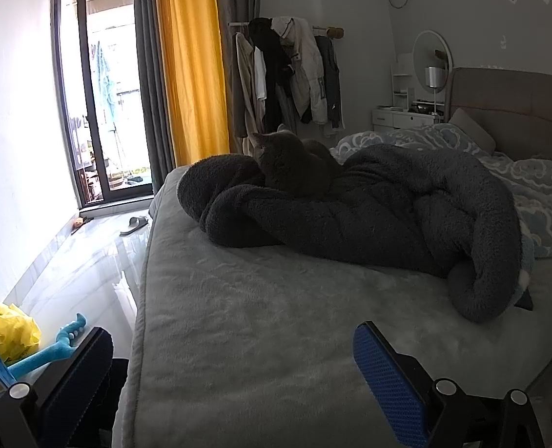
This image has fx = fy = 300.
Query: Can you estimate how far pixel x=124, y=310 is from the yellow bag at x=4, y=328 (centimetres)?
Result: Roughly 52.0 cm.
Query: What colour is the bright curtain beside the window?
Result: Yellow-orange
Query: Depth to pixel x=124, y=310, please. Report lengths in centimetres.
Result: 107.1 cm.
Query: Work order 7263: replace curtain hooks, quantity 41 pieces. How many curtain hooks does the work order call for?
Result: The work order calls for 41 pieces.
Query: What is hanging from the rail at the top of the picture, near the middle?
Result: Clothes, including jackets, are hanging from the rail.
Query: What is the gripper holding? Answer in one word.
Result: Nothing
